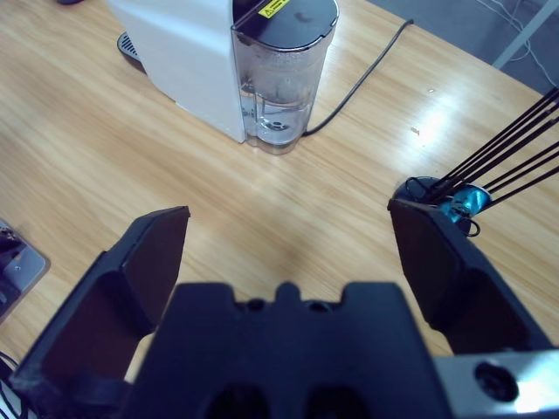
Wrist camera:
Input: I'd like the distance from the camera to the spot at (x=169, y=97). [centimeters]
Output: 40.0 cm
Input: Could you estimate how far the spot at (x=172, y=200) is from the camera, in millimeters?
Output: 347 mm
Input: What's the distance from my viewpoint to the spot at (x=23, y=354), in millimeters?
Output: 273 mm
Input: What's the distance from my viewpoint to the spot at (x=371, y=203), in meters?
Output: 0.368 m
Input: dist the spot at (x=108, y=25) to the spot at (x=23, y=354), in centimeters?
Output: 51.9 cm
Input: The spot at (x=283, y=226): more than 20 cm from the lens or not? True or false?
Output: True
